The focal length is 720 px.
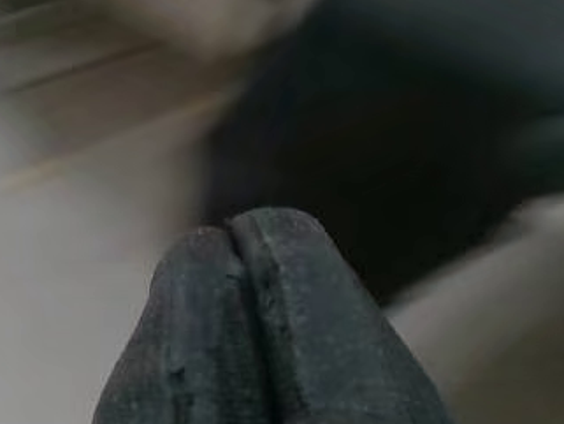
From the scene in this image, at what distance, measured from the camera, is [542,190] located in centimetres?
40.8

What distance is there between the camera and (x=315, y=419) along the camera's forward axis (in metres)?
0.062

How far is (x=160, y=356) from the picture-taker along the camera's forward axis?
0.069m

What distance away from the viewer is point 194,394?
64mm

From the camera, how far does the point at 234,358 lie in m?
0.068

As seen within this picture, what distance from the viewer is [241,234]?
86 mm

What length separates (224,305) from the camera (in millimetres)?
74

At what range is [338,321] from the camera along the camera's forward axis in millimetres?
72
